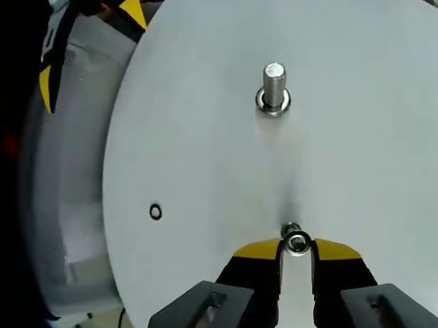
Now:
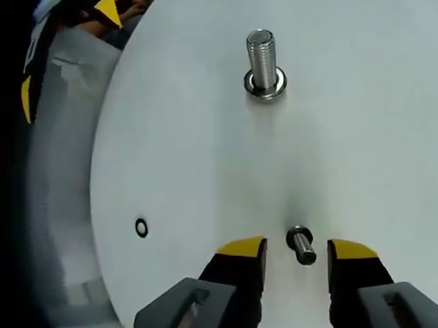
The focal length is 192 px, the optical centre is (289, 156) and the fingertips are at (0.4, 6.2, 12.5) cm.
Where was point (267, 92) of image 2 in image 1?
[274, 110]
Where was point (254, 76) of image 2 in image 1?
[265, 95]
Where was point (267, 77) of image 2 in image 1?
[275, 98]
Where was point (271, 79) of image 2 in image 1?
[279, 100]
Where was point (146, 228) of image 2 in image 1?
[160, 212]
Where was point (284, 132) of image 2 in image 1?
[285, 144]
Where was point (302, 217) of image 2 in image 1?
[295, 218]
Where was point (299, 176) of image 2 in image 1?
[294, 184]
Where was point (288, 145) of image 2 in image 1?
[287, 156]
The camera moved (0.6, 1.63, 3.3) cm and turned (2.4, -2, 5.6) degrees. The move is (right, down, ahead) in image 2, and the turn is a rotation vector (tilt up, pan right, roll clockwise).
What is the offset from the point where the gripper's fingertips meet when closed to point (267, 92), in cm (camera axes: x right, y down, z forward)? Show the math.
Match in image 1: (274, 110)
Lens distortion: small
With the camera's turn undone = (274, 110) rotated by (-2.4, 2, -5.6) degrees = (277, 120)
Shift in y = 120 − 92 = 28 px
Pixels from centre = 120 − 156 = -36 px
Depth = (focal length × move down − pixels from centre × move ahead) / shift = (192 × 1.63 − (-36) × 3.3) / 28 = (312.96 − (-118.8)) / 28 = 431.76 / 28 = 15.4 cm
Right of the camera ≈ -1.9 cm
Down from the camera ≈ -5.4 cm
Offset = (right, down, depth) − fingertips = (-1.9, -5.4, 15.4) − (0.4, 6.2, 12.5) = (-2.3, -11.6, 2.9) cm
Is that point where the fingertips would close? no
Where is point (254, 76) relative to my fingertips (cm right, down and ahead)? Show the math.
Match in image 1: (265, 95)
Lens distortion: too large to triangulate
Depth by eye ≈ 14.0 cm
Right of the camera ≈ -2.8 cm
Down from the camera ≈ -6.3 cm
Offset = (right, down, depth) − fingertips = (-2.8, -6.3, 14.0) − (0.4, 6.2, 12.5) = (-3.2, -12.5, 1.5) cm
Is that point where the fingertips would close? no
